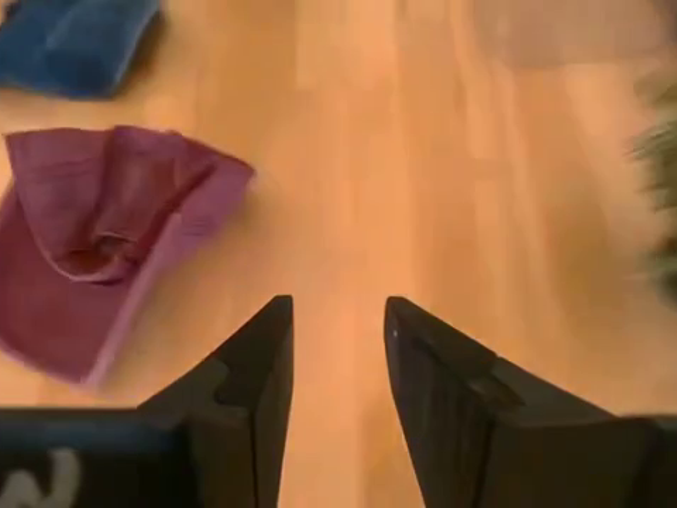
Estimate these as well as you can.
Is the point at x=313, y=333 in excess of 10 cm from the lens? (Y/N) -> Y
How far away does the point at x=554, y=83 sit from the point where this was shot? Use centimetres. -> 41.1 cm
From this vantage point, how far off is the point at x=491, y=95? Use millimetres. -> 410 mm
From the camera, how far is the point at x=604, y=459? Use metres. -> 0.044 m
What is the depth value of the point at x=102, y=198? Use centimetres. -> 36.1 cm
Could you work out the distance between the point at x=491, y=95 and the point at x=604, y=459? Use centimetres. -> 41.2 cm
